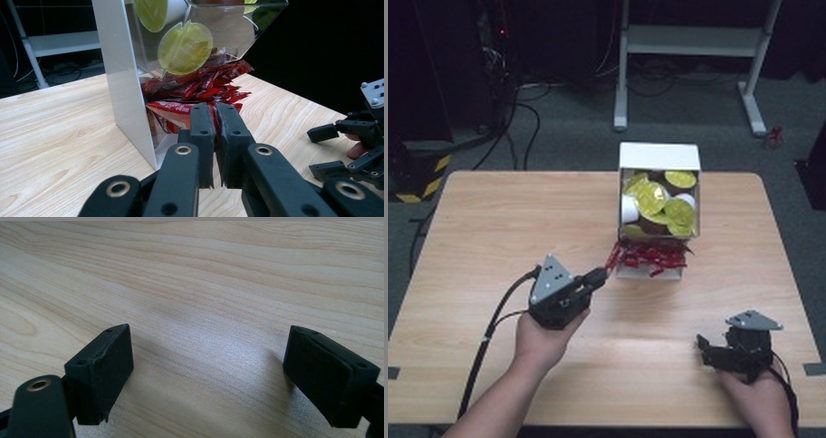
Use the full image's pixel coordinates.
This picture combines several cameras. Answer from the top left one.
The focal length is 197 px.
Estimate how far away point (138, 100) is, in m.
0.220
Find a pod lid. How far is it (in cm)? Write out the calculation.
Position in the image: (185, 48)
Endpoints: (164, 69), (206, 27)
Apparent size = sqrt((206 - 164)**2 + (69 - 27)**2) = 59 px
True size ~ 5.1 cm
Depth = focal length * true size / apparent size = 197 * 5.1 / 59 = 17.0 cm
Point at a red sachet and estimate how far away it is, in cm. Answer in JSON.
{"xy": [169, 110], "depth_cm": 16.7}
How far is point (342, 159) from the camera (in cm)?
30.2
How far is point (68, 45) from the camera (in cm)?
143.5
